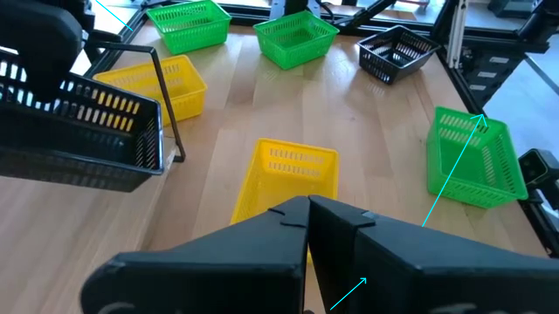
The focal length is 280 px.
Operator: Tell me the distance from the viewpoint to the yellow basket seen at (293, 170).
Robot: Around 0.424 m
